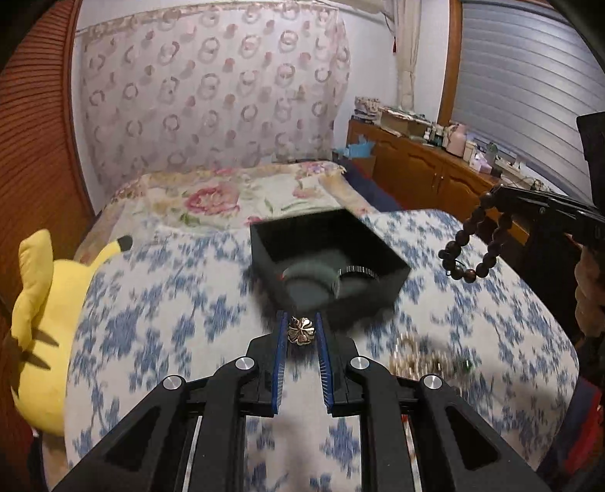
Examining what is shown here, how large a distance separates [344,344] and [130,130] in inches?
83.71

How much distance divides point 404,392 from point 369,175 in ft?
6.64

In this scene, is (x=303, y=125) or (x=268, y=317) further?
(x=303, y=125)

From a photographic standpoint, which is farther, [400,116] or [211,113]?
[211,113]

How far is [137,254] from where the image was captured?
284 millimetres

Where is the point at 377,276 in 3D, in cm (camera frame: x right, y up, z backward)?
(8.8, -3.5, -26.8)

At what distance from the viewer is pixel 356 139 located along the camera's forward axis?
2.05 metres

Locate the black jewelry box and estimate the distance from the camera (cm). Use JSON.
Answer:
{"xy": [384, 284], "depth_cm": 20.8}

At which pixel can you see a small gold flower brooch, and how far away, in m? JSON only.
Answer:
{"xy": [301, 331], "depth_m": 0.122}

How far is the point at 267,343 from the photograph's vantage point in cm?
9.4

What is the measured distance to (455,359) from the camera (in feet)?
0.63

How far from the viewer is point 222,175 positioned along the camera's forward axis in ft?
4.03

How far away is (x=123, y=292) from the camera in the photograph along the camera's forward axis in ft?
0.75

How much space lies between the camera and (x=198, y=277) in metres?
0.26

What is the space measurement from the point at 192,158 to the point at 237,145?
404 millimetres

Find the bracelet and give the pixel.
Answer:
(470, 247)

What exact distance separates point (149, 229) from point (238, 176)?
0.60 metres

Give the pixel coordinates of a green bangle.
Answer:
(310,271)

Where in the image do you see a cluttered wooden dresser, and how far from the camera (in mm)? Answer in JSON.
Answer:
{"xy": [437, 169], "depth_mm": 1332}

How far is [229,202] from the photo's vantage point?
100.2cm

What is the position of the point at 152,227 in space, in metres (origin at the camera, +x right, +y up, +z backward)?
(-0.572, 0.079, -0.775)

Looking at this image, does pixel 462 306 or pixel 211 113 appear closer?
pixel 462 306

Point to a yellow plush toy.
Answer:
[47, 309]
